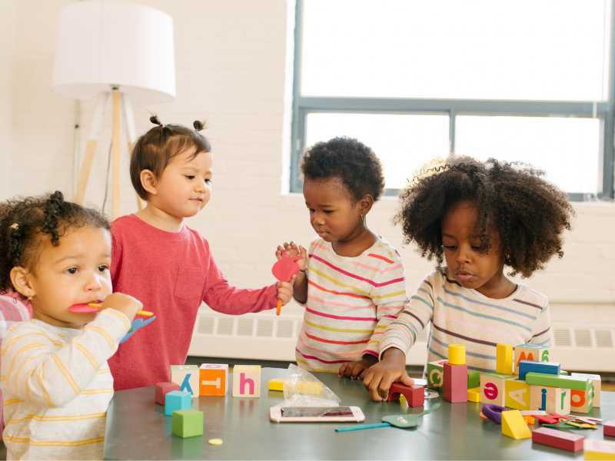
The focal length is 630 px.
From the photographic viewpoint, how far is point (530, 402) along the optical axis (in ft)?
3.56

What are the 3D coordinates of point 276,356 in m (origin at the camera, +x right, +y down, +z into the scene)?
(-0.15, 0.61, 3.08)

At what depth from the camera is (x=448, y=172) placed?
60.0 inches

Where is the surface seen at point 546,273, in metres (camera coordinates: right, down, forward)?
(1.21, 0.22, 3.19)

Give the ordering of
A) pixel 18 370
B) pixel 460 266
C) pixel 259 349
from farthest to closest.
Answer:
pixel 259 349, pixel 460 266, pixel 18 370

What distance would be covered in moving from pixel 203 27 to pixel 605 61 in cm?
213

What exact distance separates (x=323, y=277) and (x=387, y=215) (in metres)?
1.62

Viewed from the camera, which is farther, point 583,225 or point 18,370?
point 583,225

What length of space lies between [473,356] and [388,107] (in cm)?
220

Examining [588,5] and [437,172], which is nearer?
[437,172]

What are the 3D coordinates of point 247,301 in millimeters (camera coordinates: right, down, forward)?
(-160, 191, 1698)

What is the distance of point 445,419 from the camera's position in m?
1.02

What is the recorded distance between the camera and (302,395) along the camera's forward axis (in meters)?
1.12

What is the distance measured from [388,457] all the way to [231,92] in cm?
269

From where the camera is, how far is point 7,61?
127 inches

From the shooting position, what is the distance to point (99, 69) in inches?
102

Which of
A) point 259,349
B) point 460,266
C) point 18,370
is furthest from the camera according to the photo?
point 259,349

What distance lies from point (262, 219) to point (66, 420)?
2.27m

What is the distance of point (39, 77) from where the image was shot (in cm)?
331

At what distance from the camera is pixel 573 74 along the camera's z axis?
11.2 ft

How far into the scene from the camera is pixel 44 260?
3.58ft

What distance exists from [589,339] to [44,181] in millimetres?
2874

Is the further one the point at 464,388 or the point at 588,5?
the point at 588,5
